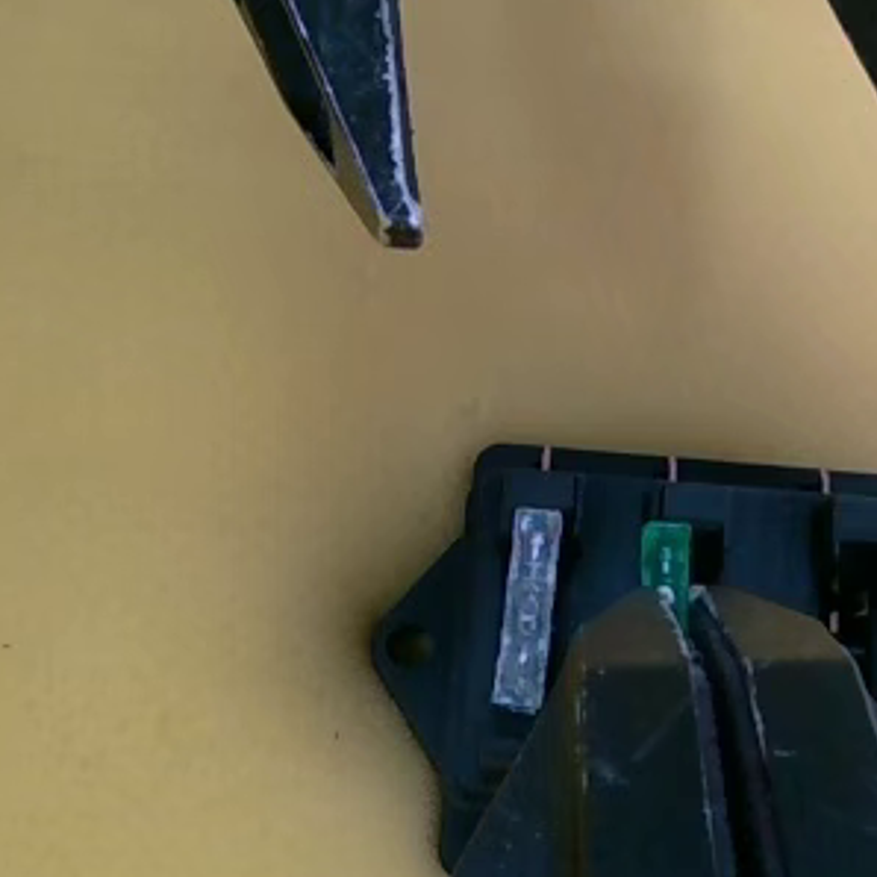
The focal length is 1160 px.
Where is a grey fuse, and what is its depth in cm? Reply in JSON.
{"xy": [528, 613], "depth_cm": 12.2}
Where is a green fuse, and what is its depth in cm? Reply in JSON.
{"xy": [666, 560], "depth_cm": 12.1}
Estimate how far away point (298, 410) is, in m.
0.13
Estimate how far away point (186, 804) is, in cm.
12.0
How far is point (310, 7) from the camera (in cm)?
8.8
